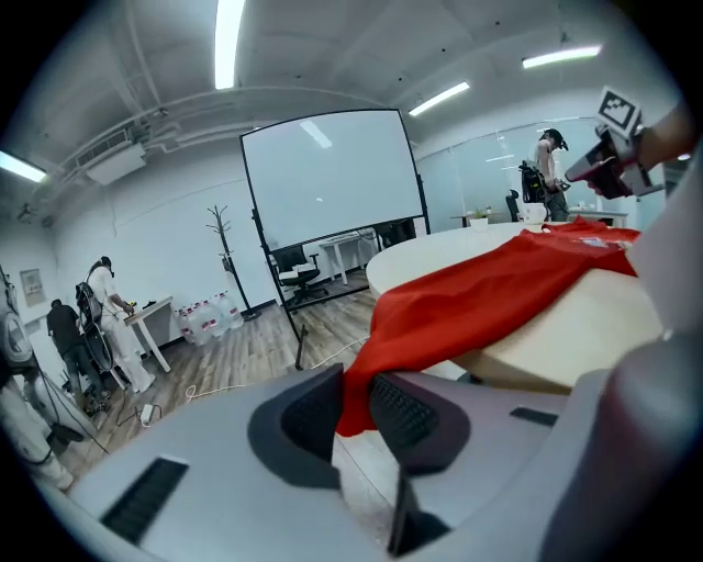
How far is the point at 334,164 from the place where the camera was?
3.193 feet

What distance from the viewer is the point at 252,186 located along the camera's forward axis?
0.913 metres

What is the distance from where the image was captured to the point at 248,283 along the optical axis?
7.777 feet

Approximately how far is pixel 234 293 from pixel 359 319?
2.032 metres

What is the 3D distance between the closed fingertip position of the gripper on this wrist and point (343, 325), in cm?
151.6

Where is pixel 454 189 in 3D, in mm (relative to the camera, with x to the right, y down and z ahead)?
(2397, -2199, 3212)

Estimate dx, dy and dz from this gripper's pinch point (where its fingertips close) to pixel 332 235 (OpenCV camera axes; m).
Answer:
(-0.143, -0.382, 1.005)

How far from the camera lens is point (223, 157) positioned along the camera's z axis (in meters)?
1.879

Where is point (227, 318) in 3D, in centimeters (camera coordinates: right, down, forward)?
(-179.0, 52.2, 203.9)

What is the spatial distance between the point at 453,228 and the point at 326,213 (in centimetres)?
382.5

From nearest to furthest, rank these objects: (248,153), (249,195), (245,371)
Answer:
(248,153) → (245,371) → (249,195)

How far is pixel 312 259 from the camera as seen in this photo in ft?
9.389

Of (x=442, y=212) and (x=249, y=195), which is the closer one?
(x=249, y=195)

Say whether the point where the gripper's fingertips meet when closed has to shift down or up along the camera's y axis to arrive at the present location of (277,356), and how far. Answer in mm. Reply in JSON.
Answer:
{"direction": "down", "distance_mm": 599}

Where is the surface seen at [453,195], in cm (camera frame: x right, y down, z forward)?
(240.2, -207.0, 330.5)

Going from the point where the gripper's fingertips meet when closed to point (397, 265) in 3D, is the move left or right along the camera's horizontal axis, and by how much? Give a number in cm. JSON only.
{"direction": "right", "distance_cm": 8.6}

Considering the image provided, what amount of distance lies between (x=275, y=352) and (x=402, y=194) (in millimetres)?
1709

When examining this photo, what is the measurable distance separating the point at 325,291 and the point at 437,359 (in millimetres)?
2474

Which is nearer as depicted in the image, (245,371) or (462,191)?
(245,371)

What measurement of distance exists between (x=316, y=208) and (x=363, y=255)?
2.504m

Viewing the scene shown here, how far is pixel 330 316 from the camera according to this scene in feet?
5.871

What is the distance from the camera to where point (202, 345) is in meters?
1.704

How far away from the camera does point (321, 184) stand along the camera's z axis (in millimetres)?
1003

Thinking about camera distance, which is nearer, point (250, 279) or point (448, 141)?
point (250, 279)

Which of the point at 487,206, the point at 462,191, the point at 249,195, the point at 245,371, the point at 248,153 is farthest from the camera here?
the point at 462,191

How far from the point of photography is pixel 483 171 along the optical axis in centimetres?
249.9

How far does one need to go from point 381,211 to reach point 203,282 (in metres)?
2.661
